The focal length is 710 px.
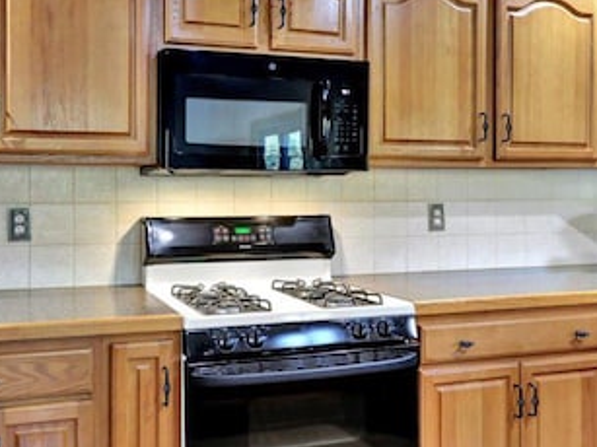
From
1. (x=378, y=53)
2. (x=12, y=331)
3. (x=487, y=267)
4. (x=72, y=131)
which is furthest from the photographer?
(x=487, y=267)

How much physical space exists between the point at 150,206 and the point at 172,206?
8cm

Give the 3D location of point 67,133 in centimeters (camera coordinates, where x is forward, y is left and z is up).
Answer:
(222, 75, 29)

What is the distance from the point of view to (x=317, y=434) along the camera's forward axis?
2254 mm

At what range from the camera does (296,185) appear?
2905mm

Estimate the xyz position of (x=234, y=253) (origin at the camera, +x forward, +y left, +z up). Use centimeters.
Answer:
(269, 25, -11)

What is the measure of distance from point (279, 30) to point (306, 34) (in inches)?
4.3

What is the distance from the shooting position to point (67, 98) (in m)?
2.21

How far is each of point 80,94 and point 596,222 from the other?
8.32ft

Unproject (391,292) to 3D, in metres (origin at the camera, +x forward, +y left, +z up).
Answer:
(2.61, -0.32, -0.24)

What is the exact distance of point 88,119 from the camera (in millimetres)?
2242

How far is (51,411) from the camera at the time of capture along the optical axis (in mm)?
1920

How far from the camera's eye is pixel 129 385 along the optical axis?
78.8 inches

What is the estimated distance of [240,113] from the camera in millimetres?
2420

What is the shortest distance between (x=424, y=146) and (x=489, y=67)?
43 centimetres

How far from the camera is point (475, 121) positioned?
2884 mm

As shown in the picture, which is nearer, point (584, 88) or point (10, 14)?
point (10, 14)

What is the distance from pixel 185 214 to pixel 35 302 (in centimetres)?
70

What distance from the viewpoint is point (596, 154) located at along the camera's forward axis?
10.3 ft

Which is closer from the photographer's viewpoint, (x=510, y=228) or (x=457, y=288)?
(x=457, y=288)

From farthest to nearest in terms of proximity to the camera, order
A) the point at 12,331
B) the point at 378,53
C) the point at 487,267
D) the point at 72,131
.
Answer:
1. the point at 487,267
2. the point at 378,53
3. the point at 72,131
4. the point at 12,331

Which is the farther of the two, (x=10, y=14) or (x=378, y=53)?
(x=378, y=53)

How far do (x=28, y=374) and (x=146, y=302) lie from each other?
48cm
